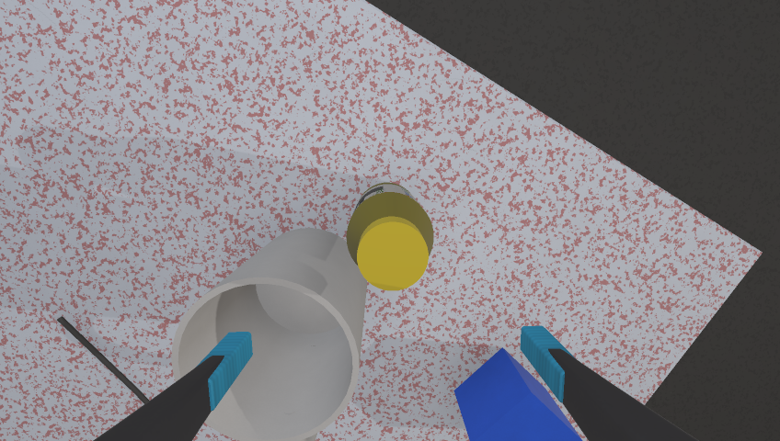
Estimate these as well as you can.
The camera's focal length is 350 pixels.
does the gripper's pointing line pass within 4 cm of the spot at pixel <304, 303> No.
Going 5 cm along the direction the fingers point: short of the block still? Yes.
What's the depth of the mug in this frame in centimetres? 25.5
